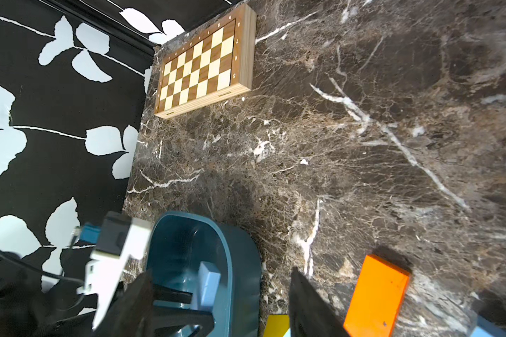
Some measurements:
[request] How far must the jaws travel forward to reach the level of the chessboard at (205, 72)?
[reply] That'd be 33.3 centimeters.
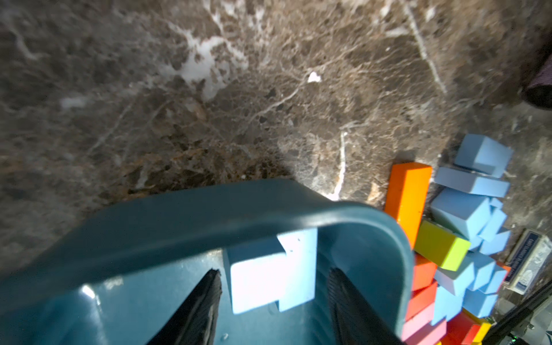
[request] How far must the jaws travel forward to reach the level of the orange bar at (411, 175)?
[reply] That'd be 7.0 centimeters.
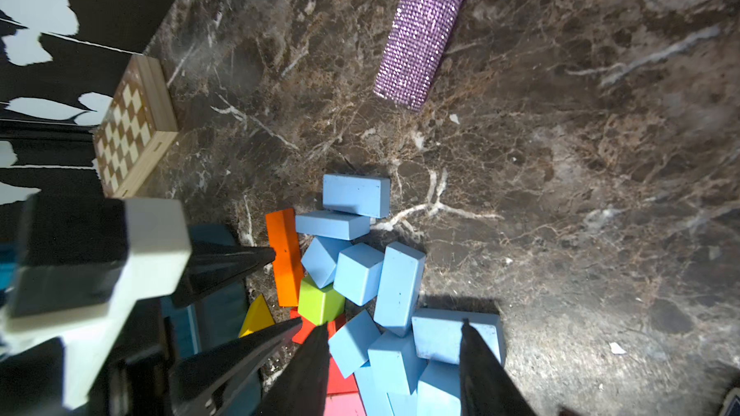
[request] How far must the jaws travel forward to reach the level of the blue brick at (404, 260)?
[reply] That'd be 9.6 centimeters.
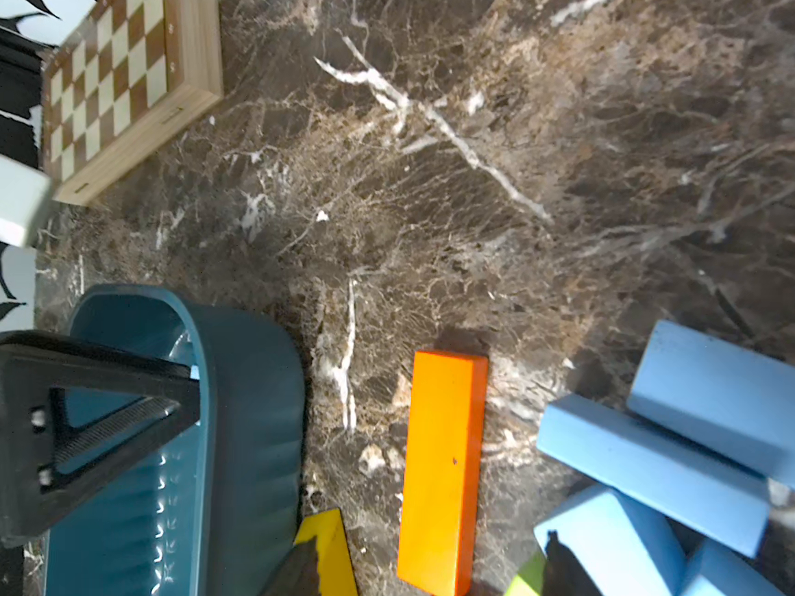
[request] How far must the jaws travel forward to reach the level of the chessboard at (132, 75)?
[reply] That'd be 29.4 centimeters.
